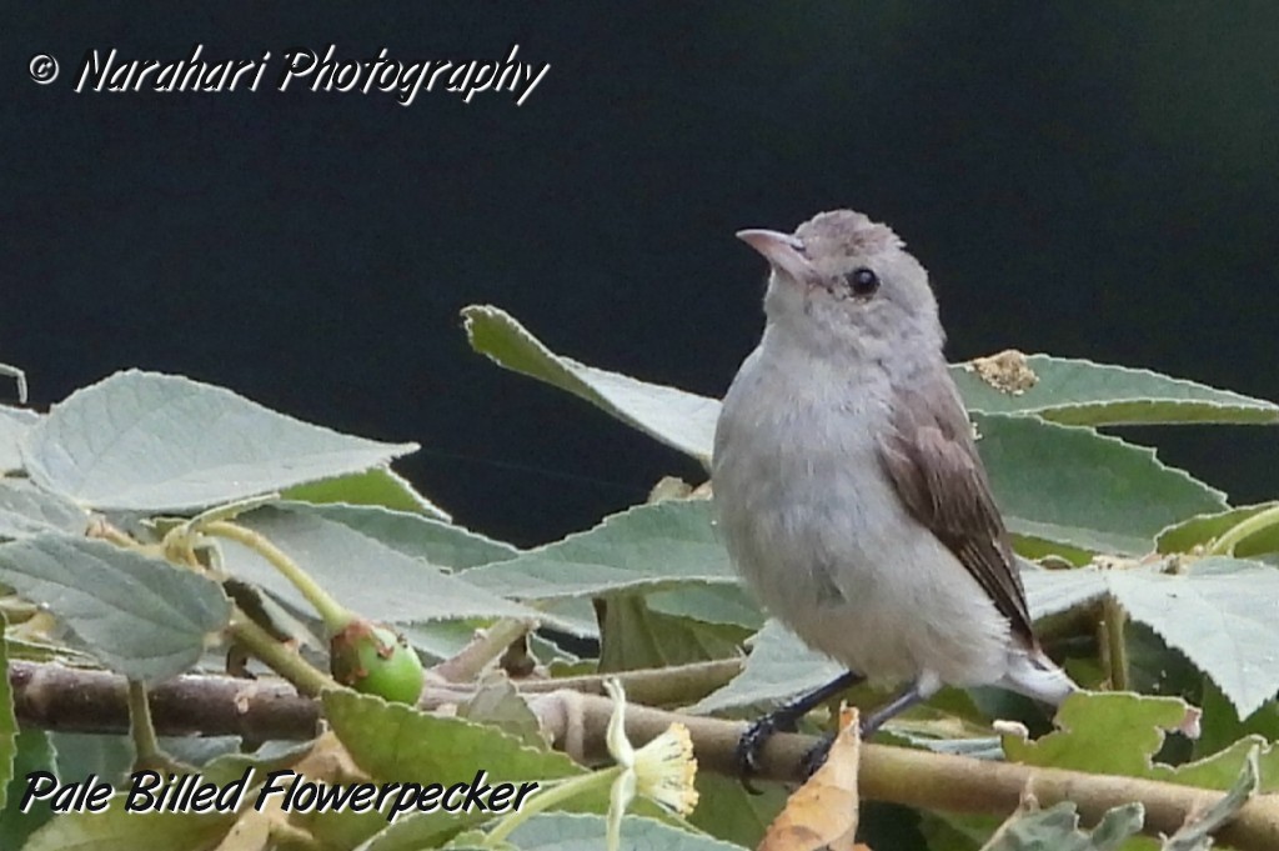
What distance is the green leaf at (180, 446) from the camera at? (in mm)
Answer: 327mm
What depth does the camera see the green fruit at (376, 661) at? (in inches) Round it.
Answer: 11in
